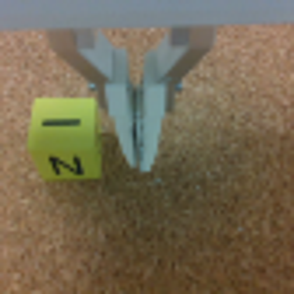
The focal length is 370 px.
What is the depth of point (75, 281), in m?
0.19
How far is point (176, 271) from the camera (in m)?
0.19
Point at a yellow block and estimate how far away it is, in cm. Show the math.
Position in the image: (64, 141)
Edge pixels: (64, 99), (64, 176)
Apparent size = 176 − 99 = 77 px
Physical size ≈ 4.3 cm
Depth = focal length × physical size ÷ apparent size = 370 × 4.3 ÷ 77 = 20.7 cm
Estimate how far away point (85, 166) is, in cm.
20.4
